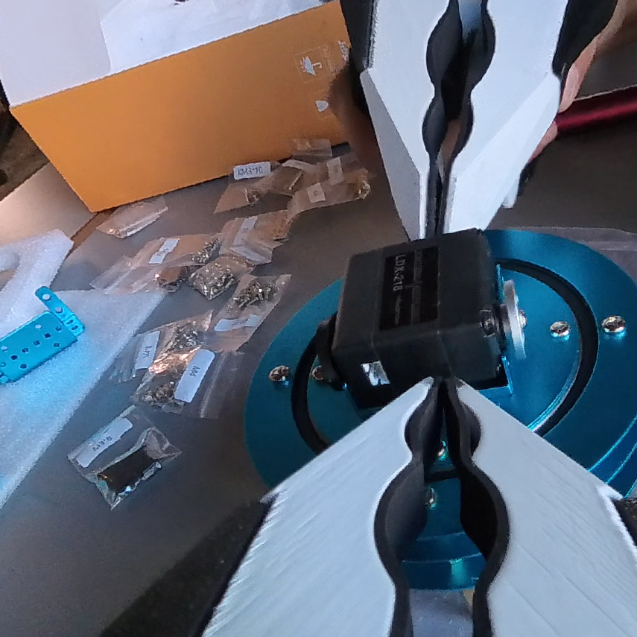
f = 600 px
Pixel (2, 264) has a depth from the camera of 53.3 centimeters.
Relative to the camera, pixel (328, 333) sits at a depth of 17.2 centimeters.
Depth-wise, of pixel (133, 323) and pixel (222, 186), the nearer is pixel (133, 323).
